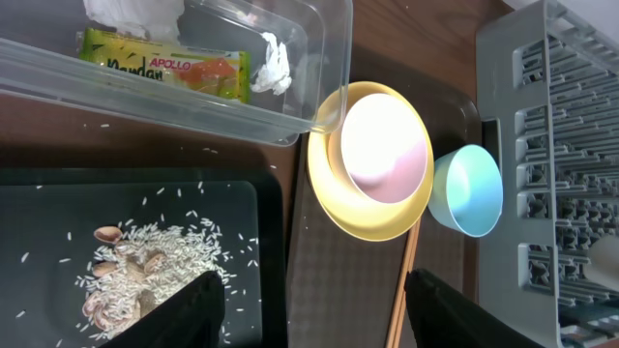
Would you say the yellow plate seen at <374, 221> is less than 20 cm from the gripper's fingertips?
No.

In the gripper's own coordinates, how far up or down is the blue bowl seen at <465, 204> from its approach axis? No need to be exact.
Down by 16 cm.

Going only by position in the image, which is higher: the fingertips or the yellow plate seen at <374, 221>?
The yellow plate seen at <374, 221>.

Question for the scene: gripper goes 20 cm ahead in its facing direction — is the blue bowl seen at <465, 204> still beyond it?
Yes.

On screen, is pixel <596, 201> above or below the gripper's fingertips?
Above.

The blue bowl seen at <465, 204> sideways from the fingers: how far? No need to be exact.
Right by 22 cm.

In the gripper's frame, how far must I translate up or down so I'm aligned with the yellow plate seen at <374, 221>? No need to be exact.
Down by 14 cm.

